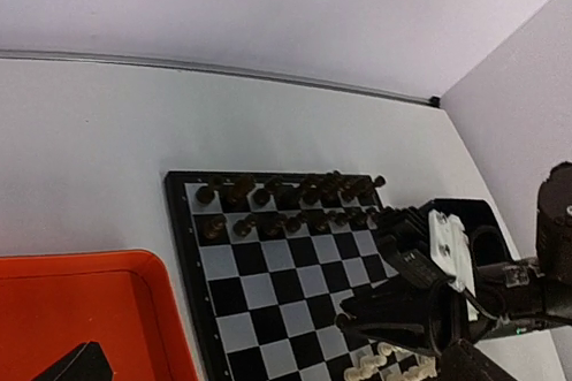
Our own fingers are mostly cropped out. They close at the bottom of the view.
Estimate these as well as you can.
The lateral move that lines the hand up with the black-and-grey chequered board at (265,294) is 0.3 inches left.
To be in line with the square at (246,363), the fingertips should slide 0.9 inches left.
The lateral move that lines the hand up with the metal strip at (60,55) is 9.6 inches left.
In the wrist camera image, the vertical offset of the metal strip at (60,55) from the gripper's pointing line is 1.5 inches up.
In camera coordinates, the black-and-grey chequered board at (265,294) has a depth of 13.6 inches.
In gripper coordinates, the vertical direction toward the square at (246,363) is down.
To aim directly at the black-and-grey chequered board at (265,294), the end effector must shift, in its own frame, down.
